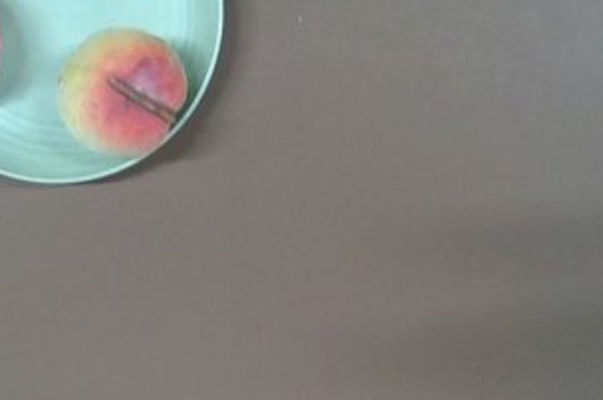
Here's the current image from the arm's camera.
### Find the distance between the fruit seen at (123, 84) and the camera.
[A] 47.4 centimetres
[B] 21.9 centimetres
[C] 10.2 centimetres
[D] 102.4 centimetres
[A]

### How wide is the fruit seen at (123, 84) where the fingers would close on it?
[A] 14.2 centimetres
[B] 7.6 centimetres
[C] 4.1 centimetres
[B]

